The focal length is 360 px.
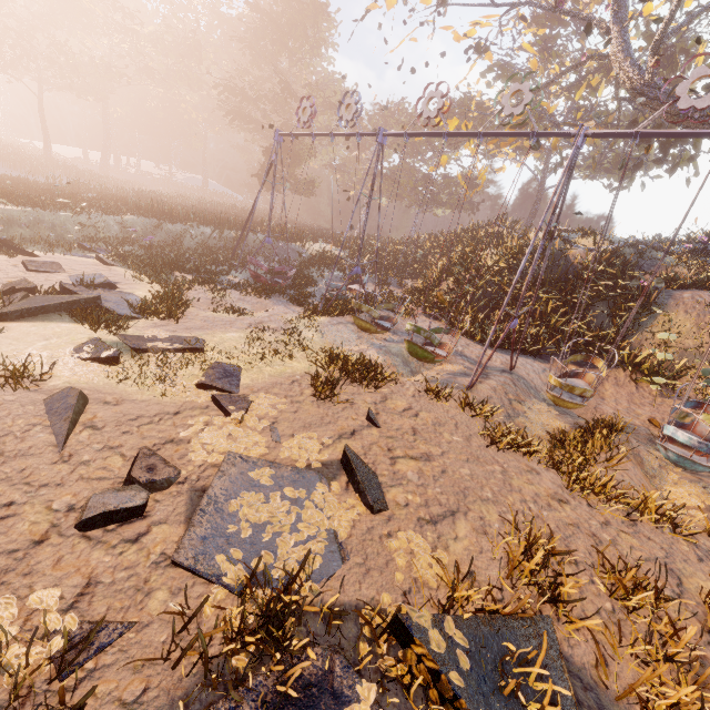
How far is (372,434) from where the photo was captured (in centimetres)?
625

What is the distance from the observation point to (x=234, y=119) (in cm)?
4325

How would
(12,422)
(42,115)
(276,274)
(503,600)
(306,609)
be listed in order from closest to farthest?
(306,609)
(503,600)
(12,422)
(276,274)
(42,115)

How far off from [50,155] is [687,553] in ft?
221

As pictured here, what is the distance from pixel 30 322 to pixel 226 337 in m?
4.05

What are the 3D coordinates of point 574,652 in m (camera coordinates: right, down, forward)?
(2.11, 2.87, 3.42)

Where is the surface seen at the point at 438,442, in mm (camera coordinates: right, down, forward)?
(1517, 1577, 6430)

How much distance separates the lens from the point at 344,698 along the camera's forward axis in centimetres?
261

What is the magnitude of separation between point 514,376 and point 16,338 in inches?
473

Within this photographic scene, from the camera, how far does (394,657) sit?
3059 mm

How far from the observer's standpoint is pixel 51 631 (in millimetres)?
2750

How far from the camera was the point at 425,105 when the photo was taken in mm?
10352

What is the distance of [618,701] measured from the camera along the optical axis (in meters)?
3.11

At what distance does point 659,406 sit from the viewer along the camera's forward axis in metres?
10.7

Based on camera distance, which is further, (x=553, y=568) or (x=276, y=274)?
(x=276, y=274)

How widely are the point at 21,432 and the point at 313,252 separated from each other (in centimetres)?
2034

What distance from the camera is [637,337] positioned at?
12.9 metres

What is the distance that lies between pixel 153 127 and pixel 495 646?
9318 cm

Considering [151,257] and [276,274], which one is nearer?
[151,257]

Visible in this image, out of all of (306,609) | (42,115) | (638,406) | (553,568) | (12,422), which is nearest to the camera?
(306,609)

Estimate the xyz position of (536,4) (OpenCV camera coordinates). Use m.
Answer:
(8.61, -16.61, 16.84)

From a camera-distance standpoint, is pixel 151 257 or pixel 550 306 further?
pixel 151 257

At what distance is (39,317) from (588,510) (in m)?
11.5
